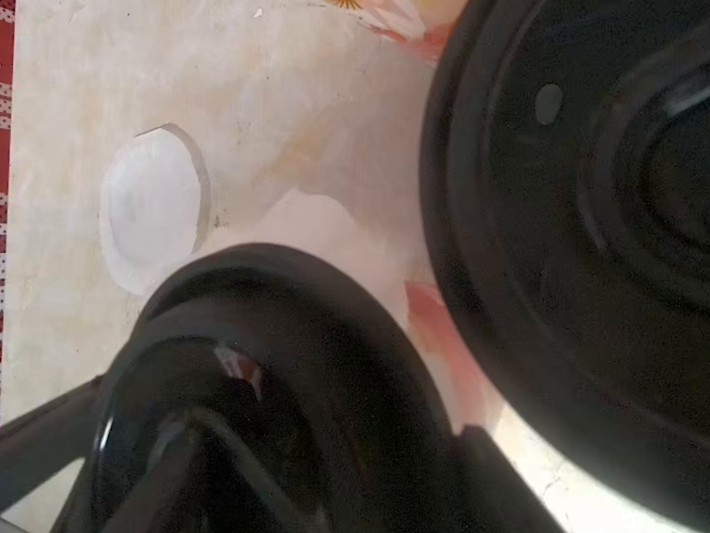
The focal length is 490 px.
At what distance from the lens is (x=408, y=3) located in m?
0.17

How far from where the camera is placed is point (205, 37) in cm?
32.4

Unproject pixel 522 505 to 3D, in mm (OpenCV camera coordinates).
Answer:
(26, 34, 83)

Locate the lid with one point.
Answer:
(272, 370)

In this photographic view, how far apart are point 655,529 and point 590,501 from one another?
0.02 meters

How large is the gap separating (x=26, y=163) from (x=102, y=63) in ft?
0.47

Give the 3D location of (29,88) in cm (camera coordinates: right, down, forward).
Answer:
(-31.7, -16.1, 43.5)

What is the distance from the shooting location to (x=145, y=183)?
354 millimetres

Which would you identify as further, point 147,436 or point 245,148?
point 245,148

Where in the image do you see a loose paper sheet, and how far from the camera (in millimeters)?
(152, 205), 352 millimeters

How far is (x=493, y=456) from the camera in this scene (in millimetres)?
94

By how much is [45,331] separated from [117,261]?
0.399 feet

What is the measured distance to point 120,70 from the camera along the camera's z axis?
0.36m

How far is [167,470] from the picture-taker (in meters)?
0.09

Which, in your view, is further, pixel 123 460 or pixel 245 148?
pixel 245 148

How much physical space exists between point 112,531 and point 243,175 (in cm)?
26.0

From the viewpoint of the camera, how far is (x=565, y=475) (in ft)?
0.80

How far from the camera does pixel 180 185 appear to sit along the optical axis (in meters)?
0.34
